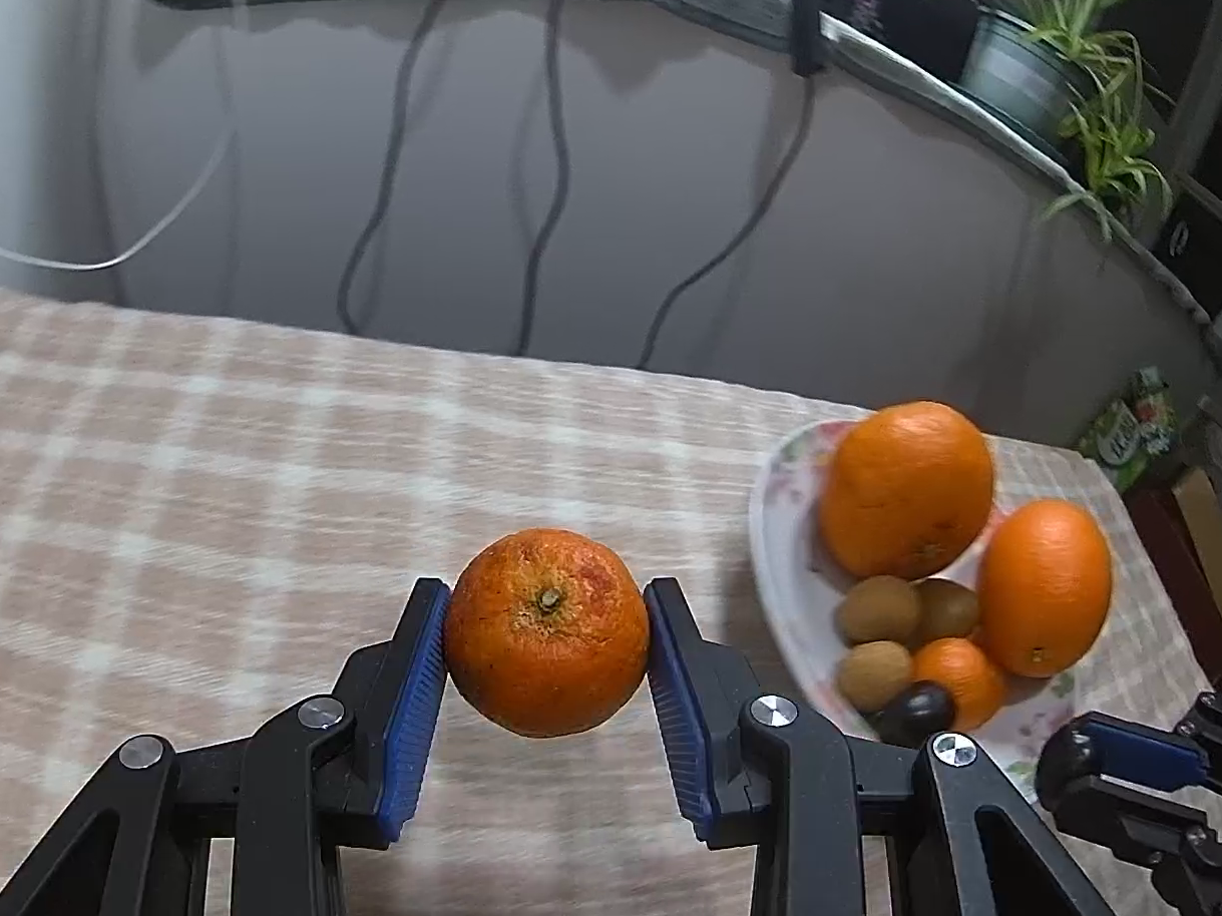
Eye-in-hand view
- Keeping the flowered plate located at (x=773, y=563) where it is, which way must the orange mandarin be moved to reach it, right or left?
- Right.
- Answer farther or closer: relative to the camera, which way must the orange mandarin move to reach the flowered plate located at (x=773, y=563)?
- Farther.
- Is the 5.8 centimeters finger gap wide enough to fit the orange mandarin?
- Yep.
